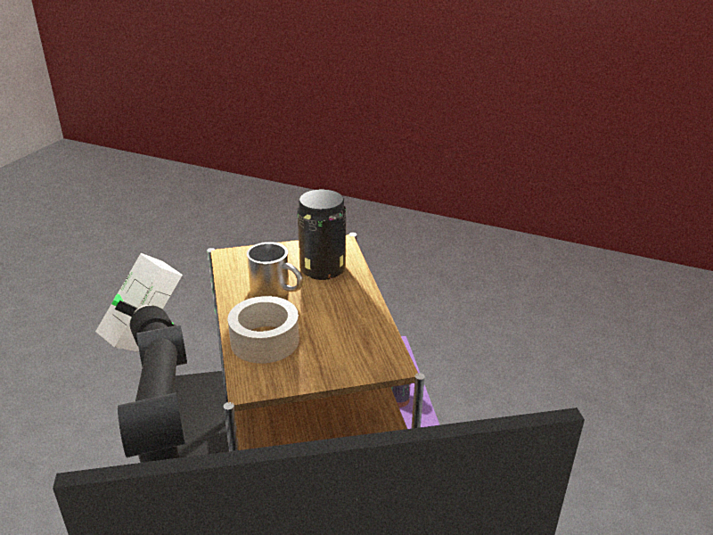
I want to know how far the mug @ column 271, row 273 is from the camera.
The camera is 111.9 centimetres from the mug @ column 271, row 273.

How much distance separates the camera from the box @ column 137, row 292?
Around 141.3 centimetres.

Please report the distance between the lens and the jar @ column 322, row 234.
Depth: 114.7 centimetres.

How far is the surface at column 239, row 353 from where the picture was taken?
101.6 centimetres, roughly.

